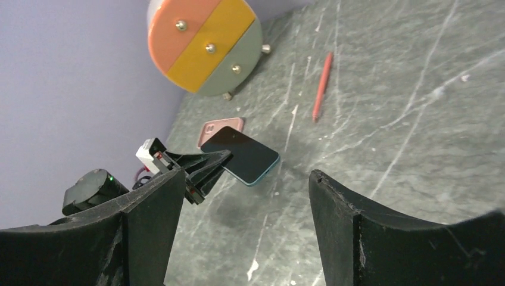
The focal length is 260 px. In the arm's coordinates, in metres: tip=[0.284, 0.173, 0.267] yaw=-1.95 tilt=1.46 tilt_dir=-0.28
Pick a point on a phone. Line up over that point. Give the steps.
Phone: at (255, 159)
Going straight down, the gripper lands at: (392, 240)
Gap right in the image ≈ -0.147 m
Gap up in the image ≈ 0.129 m
Image right, in the arm's axes = (cos(yaw), sin(yaw)) = (cos(-1.95), sin(-1.95)) = (-0.370, -0.929)
Image up, in the arm's axes = (-sin(yaw), cos(yaw)) = (0.929, -0.370)
Move = gap right * image right + gap up * image up = -0.147 * (-0.370, -0.929) + 0.129 * (0.929, -0.370) = (0.174, 0.089) m
New position = tip + move = (0.284, 0.173) + (0.174, 0.089) = (0.458, 0.262) m
Distance to move = sqrt(0.174^2 + 0.089^2) = 0.195 m
Lined up before moving (within 0.02 m)? 0.195 >= 0.02, so no
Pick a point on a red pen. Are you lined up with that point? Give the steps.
Red pen: at (325, 74)
Going straight down, the gripper lands at: (392, 240)
Gap right in the image ≈ -0.037 m
Gap up in the image ≈ 0.293 m
Image right, in the arm's axes = (cos(yaw), sin(yaw)) = (cos(-1.95), sin(-1.95)) = (-0.370, -0.929)
Image up, in the arm's axes = (-sin(yaw), cos(yaw)) = (0.929, -0.370)
Move = gap right * image right + gap up * image up = -0.037 * (-0.370, -0.929) + 0.293 * (0.929, -0.370) = (0.286, -0.074) m
New position = tip + move = (0.284, 0.173) + (0.286, -0.074) = (0.570, 0.099) m
Distance to move = sqrt(0.286^2 + (-0.074)^2) = 0.295 m
Lined up (within 0.02 m)? 0.295 >= 0.02, so no
